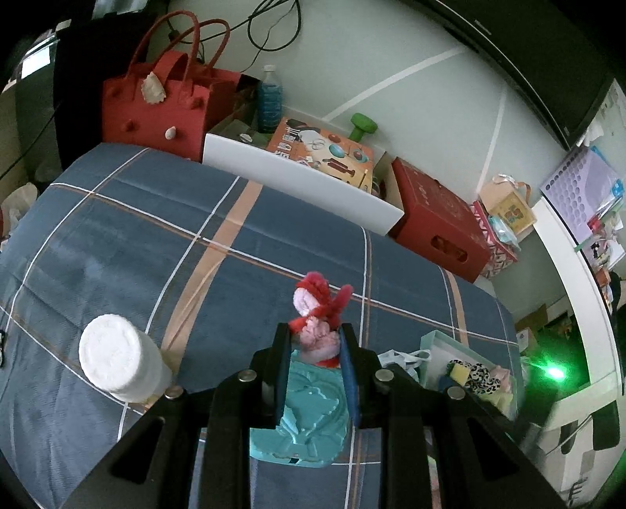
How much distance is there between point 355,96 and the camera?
519mm

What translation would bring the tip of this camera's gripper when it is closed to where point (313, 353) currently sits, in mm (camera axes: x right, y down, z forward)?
(1, 8, -13)

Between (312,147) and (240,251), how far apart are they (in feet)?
1.02

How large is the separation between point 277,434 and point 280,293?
17.3 centimetres

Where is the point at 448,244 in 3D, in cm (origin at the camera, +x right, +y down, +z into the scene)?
(35.2, -6.2, 54.4)

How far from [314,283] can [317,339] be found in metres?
0.03

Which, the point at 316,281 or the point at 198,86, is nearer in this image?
the point at 316,281

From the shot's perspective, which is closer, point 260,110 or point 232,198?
point 232,198

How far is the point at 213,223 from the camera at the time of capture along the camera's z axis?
0.970 feet

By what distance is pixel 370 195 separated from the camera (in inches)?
16.66

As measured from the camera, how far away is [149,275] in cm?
22.2

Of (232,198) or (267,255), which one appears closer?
(267,255)

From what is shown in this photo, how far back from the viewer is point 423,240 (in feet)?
1.74

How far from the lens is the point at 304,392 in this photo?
0.488 ft

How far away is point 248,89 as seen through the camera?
0.44 m

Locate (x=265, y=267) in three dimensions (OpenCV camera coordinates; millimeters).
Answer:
(-57, -2, 293)

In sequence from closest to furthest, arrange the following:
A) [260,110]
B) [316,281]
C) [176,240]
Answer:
[316,281] < [176,240] < [260,110]

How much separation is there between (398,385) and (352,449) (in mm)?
205

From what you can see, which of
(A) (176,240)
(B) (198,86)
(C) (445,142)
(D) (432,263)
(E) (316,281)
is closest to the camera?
(E) (316,281)

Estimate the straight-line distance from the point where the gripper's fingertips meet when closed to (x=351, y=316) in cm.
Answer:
18.2

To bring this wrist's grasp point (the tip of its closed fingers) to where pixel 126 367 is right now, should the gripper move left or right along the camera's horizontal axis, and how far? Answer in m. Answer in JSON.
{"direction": "left", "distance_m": 0.108}

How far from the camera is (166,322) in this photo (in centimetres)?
20.8

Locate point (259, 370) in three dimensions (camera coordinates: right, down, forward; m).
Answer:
(-0.020, 0.038, 0.083)

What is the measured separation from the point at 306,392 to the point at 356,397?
0.09 metres

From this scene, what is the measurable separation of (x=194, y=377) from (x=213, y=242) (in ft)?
0.53

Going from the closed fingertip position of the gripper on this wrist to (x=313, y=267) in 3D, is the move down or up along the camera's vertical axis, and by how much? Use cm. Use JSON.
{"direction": "up", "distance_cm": 3.7}

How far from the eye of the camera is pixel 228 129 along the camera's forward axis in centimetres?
39.0
